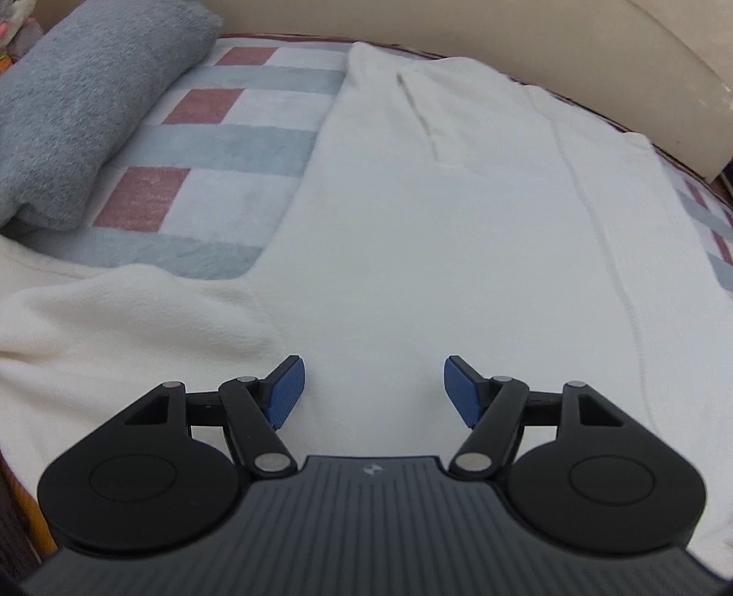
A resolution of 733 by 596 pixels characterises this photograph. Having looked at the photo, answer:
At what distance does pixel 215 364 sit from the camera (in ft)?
0.537

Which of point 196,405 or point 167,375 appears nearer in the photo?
point 196,405

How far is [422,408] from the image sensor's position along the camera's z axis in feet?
0.551

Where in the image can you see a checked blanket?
(220,142)

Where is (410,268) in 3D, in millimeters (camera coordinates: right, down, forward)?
(24, -16, 208)

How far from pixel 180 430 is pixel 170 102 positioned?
0.359 metres

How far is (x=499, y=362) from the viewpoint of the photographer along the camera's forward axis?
18.5 cm

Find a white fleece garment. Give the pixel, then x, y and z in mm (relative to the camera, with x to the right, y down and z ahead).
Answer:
[435, 239], at (42, -37, 222)

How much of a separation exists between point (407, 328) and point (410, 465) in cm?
12.8

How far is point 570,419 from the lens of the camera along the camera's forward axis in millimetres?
73

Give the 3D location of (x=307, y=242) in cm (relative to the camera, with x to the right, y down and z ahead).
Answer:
(-4.0, -3.3, 20.8)

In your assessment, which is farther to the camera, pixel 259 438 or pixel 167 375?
pixel 167 375

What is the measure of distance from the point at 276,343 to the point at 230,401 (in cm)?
8.8

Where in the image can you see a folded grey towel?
(87, 101)

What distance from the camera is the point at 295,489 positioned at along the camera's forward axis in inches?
2.13

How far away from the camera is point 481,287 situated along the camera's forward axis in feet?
0.684

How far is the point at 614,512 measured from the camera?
0.130 ft

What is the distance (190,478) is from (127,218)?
235mm

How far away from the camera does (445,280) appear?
0.207 meters

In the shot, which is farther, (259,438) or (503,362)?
(503,362)
